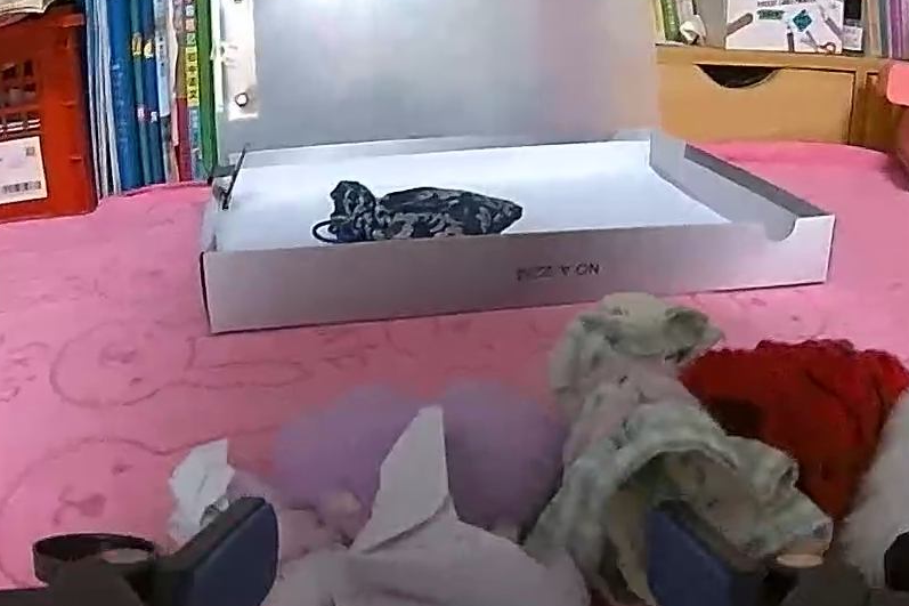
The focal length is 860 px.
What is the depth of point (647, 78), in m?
0.603
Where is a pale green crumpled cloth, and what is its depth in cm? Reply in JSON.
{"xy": [654, 452], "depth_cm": 16.4}
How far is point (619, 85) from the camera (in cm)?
60.0
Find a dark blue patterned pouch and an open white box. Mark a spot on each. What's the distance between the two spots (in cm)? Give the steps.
Dark blue patterned pouch: at (425, 212), depth ~ 39.8 cm
Open white box: at (522, 281), depth ~ 36.9 cm
Difference in the image plane ~ 5.5 cm
Depth difference = 39.8 - 36.9 = 2.9 cm
Straight-line distance = sqrt(difference in the image plane**2 + depth difference**2) = sqrt(5.5**2 + 2.9**2) = 6.2 cm
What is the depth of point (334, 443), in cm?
21.4
